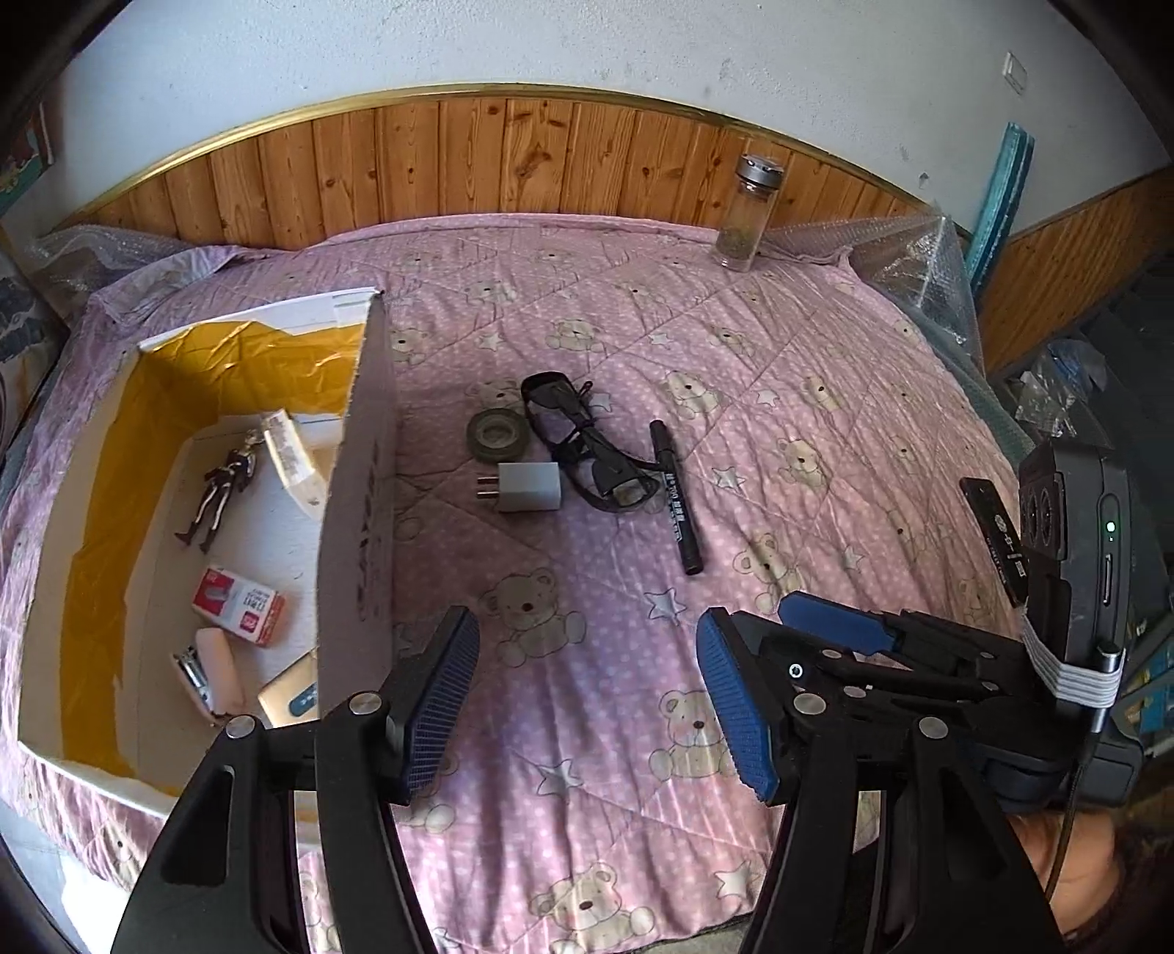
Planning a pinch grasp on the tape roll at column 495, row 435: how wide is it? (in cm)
Around 4.9 cm, I'd say.
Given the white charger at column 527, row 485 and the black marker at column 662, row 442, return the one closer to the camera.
Closer: the white charger
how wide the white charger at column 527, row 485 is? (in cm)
Just about 3.4 cm.
